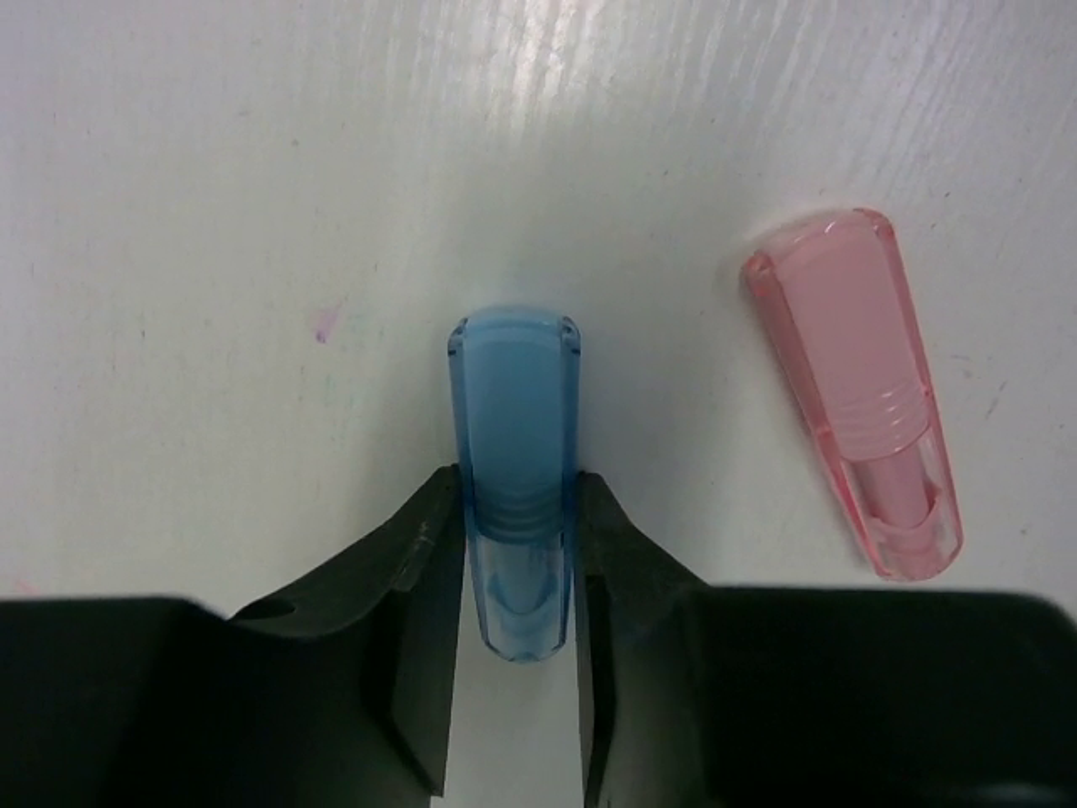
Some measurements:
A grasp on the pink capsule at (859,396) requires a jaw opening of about 0.025 m.
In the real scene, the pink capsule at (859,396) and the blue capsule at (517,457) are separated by 0.068 m, point to point.
